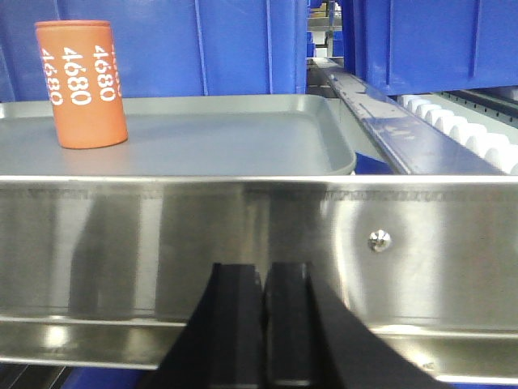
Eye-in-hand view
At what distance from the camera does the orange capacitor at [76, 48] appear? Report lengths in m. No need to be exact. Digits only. 0.25
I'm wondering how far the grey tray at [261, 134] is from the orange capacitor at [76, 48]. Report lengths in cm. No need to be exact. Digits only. 14
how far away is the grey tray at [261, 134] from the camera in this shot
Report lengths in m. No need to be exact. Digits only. 0.32
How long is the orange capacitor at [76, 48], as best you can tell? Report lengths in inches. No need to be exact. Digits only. 3
